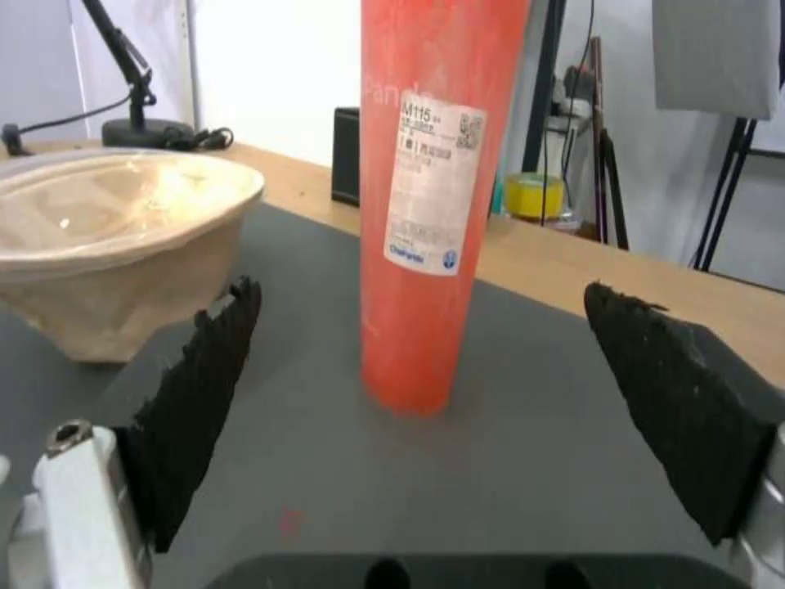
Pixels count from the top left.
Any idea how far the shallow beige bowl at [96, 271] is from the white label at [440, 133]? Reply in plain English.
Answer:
The white label at [440, 133] lies at a distance from the shallow beige bowl at [96, 271] of about 16.4 centimeters.
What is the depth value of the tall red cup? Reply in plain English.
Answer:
The tall red cup sits 15.9 centimeters from the camera.
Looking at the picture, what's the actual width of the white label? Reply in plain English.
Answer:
In reality, the white label is 3.7 centimeters wide.
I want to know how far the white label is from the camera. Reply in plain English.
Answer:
The distance from the camera to the white label is 16.8 centimeters.
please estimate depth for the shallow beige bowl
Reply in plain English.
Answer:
The shallow beige bowl appears at a camera distance of 18.3 centimeters.
